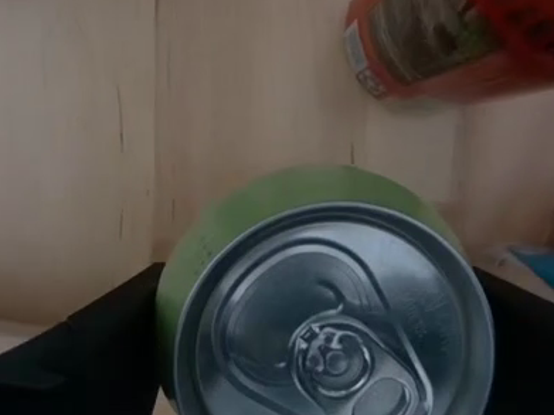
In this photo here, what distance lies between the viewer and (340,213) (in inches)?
3.14

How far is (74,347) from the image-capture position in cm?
6.4

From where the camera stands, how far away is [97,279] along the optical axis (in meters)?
0.200

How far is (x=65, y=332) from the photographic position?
0.228 ft

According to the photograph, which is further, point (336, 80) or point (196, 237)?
point (336, 80)

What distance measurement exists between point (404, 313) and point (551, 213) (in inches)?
6.61

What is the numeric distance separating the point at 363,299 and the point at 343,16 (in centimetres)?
15.2

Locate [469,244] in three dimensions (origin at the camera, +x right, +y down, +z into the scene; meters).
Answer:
(0.088, 0.017, 0.211)

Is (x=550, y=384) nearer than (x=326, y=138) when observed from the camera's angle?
Yes

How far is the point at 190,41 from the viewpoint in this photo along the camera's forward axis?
0.194m

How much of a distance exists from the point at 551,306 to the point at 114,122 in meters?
0.172

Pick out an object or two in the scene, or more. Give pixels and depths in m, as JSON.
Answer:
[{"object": "green can", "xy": [326, 339], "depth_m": 0.082}, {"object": "red can", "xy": [495, 20], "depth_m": 0.096}]

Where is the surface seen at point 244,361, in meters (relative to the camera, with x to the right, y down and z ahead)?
(-0.006, 0.028, 0.082)

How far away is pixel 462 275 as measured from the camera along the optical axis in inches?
3.17

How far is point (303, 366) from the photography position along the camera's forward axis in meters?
0.083

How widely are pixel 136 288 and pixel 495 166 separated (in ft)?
0.583

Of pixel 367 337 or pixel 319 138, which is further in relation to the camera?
pixel 319 138

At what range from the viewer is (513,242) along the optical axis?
0.210 metres
